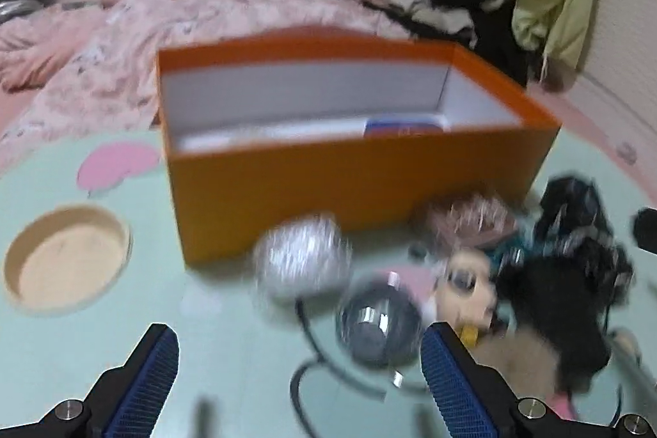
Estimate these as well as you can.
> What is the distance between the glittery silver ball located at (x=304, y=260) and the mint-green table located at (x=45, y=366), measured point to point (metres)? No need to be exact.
~0.13 metres
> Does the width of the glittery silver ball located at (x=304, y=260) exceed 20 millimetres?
yes
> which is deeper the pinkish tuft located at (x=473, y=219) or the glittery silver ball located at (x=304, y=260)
The pinkish tuft is farther.
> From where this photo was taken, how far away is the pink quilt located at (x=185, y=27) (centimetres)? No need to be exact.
I'd say 61 centimetres.
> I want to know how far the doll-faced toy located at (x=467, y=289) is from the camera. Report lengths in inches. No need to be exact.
Somewhere near 6 inches.
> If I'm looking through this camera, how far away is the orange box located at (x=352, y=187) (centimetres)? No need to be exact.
Depth: 19 centimetres.
